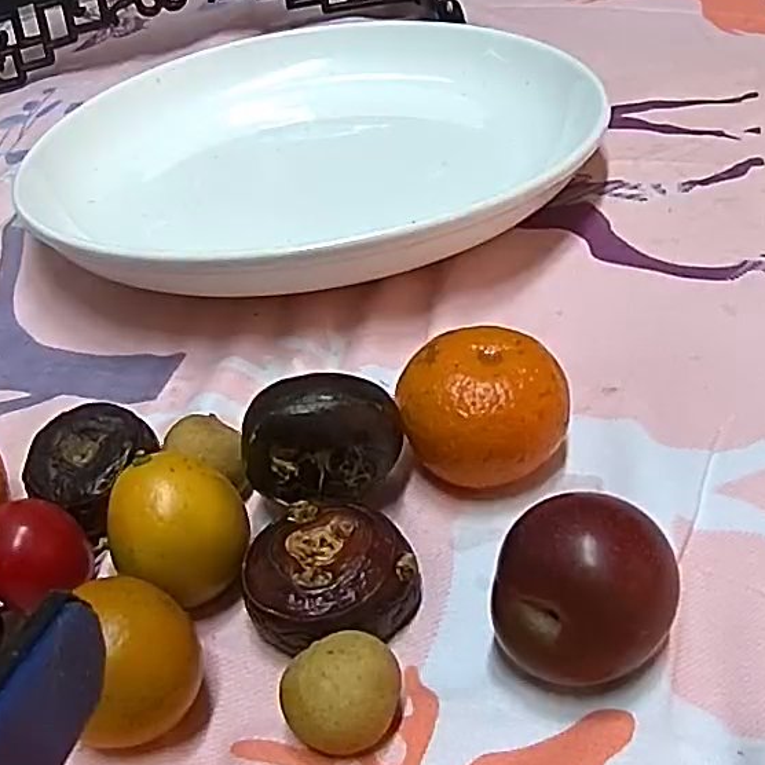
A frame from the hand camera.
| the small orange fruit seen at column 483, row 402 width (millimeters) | 42 |
